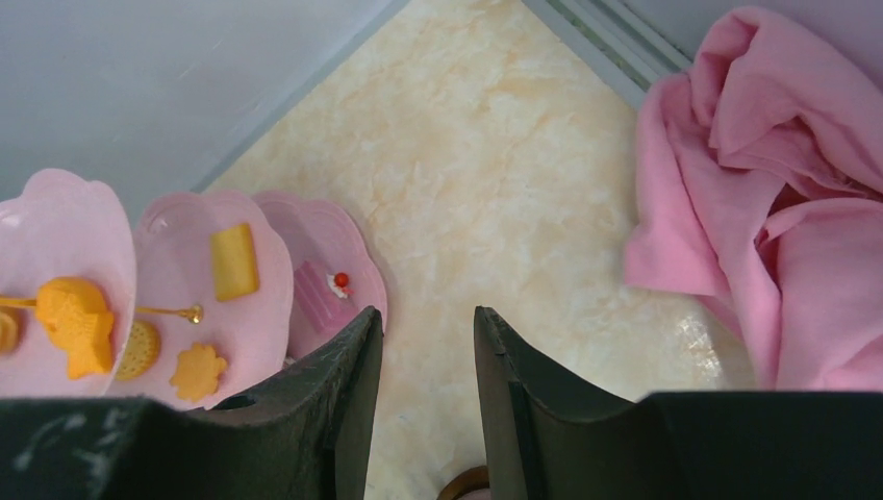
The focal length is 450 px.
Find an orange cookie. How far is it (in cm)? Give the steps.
Pixel: (142, 346)
Edges: (132, 378), (150, 323)
Size in pixels = sqrt((150 - 132)^2 + (378 - 323)^2) = 58 px
Real size ≈ 4.3 cm
Distance from the camera = focal length * real size / size in pixels = 450 * 4.3 / 58 = 33.4 cm
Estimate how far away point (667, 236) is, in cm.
29.6
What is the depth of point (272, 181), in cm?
49.1
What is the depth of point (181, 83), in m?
0.45
